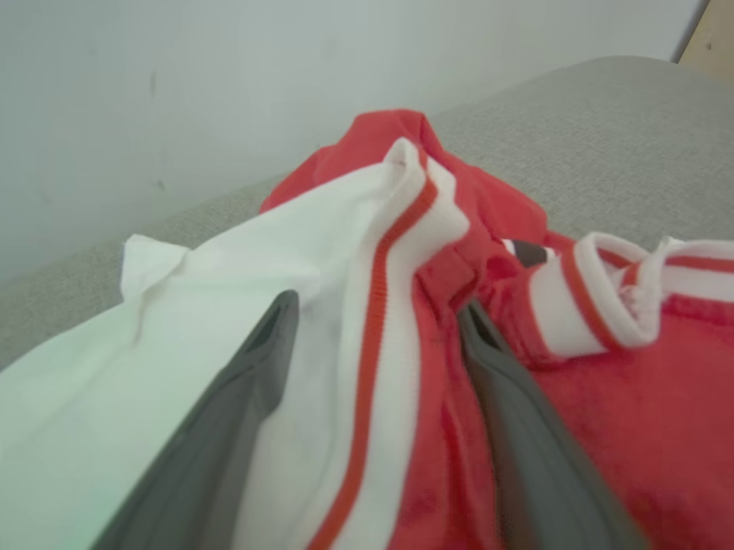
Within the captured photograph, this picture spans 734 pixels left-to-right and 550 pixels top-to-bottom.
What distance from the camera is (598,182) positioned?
0.706 feet

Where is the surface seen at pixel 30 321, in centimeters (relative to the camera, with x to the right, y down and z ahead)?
(-13.6, 1.9, 14.9)

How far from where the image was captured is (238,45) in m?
0.341

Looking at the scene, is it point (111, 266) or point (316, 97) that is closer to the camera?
point (111, 266)

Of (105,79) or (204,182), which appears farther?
(204,182)

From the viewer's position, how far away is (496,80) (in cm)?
59.6

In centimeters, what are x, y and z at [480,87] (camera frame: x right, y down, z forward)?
(17.9, -29.7, 58.2)

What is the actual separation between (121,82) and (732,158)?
0.468 m

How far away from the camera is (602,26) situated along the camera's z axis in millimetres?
697

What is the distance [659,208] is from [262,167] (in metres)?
0.375

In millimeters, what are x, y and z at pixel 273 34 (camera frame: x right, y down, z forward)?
(-90, -233, 354)

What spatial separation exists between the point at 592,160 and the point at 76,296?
0.295 meters

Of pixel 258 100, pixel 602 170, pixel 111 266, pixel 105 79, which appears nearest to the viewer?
pixel 111 266

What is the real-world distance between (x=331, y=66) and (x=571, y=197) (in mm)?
320

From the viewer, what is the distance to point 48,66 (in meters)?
0.268

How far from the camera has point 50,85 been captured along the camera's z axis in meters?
0.275

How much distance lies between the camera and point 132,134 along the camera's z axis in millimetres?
331

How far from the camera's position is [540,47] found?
24.45 inches

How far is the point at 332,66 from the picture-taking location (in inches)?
16.23

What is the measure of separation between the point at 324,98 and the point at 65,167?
0.265 meters

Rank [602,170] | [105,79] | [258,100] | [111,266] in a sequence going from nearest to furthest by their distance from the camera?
[111,266] → [602,170] → [105,79] → [258,100]

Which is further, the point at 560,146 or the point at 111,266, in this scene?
the point at 560,146
